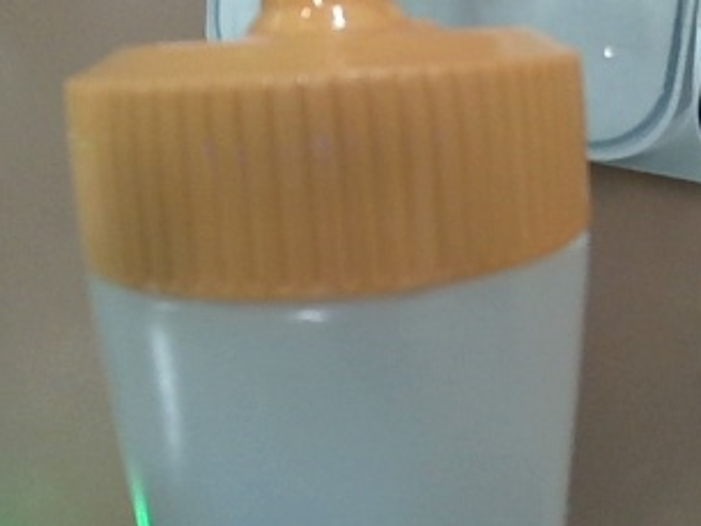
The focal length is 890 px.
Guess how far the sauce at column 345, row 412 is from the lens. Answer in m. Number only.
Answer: 0.077
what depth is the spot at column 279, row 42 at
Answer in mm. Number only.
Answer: 76
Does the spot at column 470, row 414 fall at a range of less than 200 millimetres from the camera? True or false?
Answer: True
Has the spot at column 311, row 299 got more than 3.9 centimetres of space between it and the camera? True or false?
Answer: True
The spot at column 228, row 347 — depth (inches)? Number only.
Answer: 3.0
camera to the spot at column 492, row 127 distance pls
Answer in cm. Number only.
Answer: 7.1
